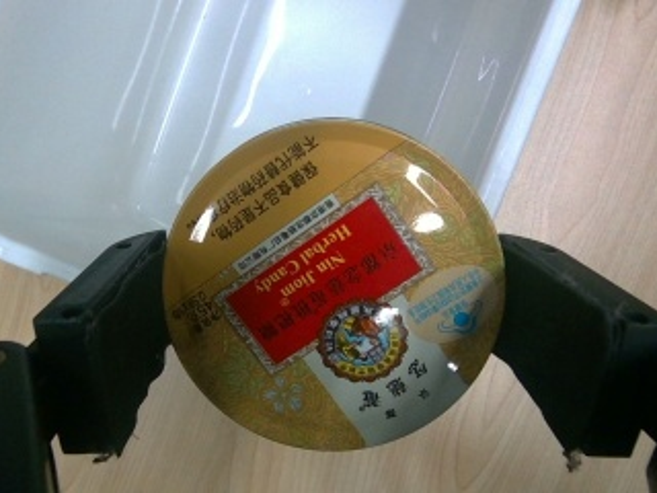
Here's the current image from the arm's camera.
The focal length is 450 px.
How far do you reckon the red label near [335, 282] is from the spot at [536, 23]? 10.5 centimeters
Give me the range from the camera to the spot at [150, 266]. 8.4 centimeters
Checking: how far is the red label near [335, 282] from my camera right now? 8.7 centimeters
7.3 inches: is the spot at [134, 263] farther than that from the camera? no
